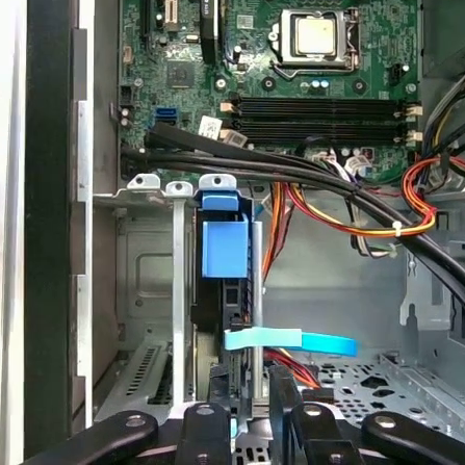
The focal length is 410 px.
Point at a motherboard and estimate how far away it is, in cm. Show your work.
Pixel: (272, 58)
Edge pixels: (120, 70), (418, 73)
Size in pixels = √((418 − 120)² + (73 − 70)²) = 298 px
Real size ≈ 24.5 cm
Depth = focal length × real size / size in pixels = 410 × 24.5 / 298 = 33.7 cm
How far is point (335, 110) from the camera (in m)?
0.33
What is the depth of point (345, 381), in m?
0.30
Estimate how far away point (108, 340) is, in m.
0.29
